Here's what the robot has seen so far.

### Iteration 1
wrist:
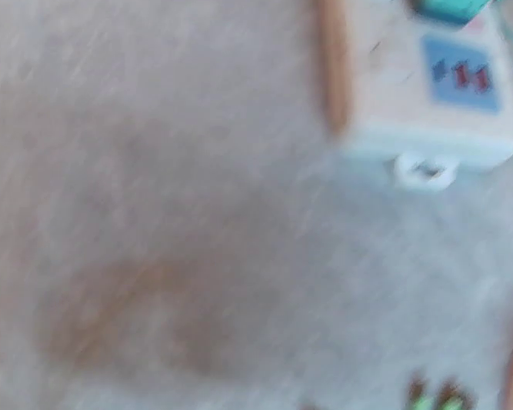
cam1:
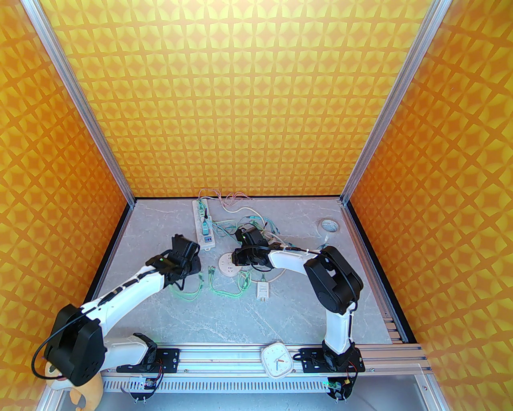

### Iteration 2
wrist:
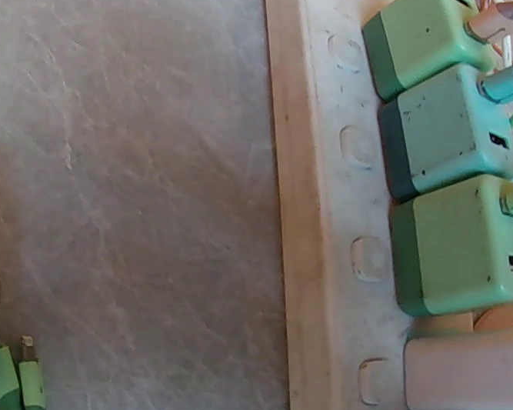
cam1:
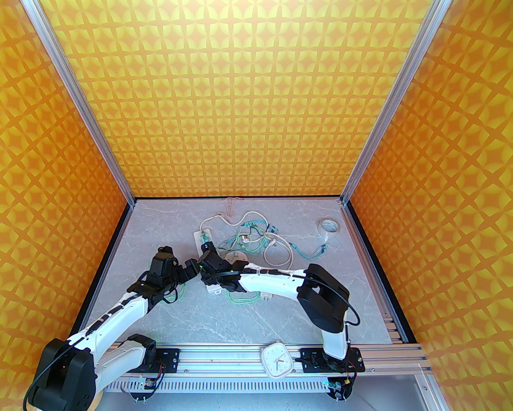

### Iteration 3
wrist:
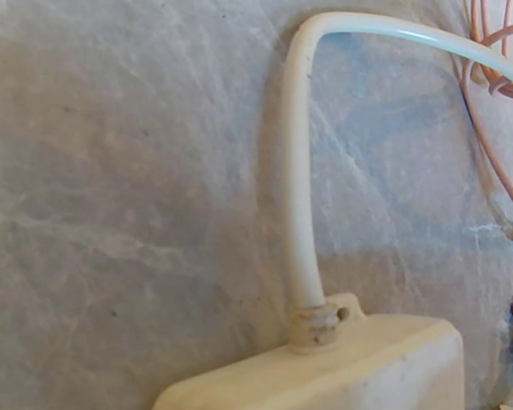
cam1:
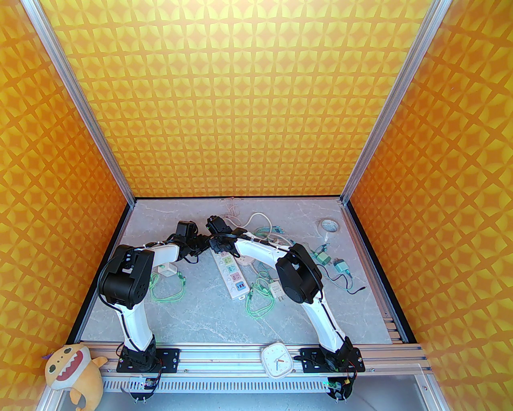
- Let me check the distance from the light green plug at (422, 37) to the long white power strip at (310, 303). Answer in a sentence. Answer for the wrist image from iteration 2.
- Measured in 3D, the distance from the light green plug at (422, 37) to the long white power strip at (310, 303) is 0.113 meters.
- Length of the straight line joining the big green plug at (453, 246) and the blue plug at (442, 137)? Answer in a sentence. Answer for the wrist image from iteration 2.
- The big green plug at (453, 246) and the blue plug at (442, 137) sit about 0.040 meters from each other.
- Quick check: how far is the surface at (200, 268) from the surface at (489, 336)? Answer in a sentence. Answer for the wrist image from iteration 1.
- From the surface at (200, 268) to the surface at (489, 336) it is 0.124 meters.
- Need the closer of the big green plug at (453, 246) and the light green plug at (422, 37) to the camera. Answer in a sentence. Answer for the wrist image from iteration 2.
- In the comparison between the big green plug at (453, 246) and the light green plug at (422, 37), the closer to the camera is the big green plug.
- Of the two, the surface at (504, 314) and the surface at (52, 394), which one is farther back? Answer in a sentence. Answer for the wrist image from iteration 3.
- Comparing the surface at (504, 314) with the surface at (52, 394), the object at greater depth is the surface at (504, 314).
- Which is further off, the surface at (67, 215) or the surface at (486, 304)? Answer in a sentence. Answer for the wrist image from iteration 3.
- Of the surface at (67, 215) and the surface at (486, 304), the more distant from the viewpoint is the surface at (486, 304).
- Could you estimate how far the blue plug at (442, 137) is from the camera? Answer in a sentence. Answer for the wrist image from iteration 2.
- From where the picture was taken, the blue plug at (442, 137) is about 0.173 meters away.
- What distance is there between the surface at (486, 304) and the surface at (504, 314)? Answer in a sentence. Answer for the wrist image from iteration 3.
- The direct distance between the surface at (486, 304) and the surface at (504, 314) works out to 0.022 meters.
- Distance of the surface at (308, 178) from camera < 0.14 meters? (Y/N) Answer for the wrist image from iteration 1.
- N
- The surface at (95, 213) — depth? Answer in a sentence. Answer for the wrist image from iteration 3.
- Judging by eye, the surface at (95, 213) is 0.097 meters from the camera.
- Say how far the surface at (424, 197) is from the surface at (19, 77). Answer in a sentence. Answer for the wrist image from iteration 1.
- Going straight from the surface at (424, 197) to the surface at (19, 77) covers 0.184 meters.
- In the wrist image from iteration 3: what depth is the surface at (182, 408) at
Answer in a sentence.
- The range from the camera to the surface at (182, 408) is 0.087 meters.
